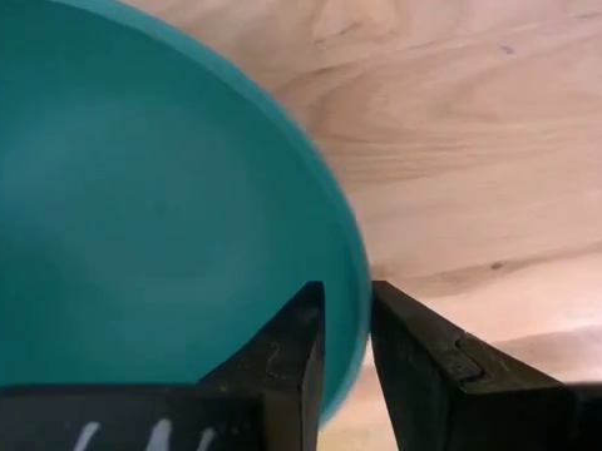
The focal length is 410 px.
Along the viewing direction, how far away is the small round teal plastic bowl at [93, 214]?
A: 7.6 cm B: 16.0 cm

B: 16.0 cm

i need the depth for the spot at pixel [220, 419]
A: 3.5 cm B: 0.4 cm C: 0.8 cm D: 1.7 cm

A: 3.5 cm

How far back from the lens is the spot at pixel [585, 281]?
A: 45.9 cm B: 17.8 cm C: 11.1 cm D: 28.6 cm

B: 17.8 cm

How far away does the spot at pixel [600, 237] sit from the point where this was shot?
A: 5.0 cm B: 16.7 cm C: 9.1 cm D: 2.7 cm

B: 16.7 cm

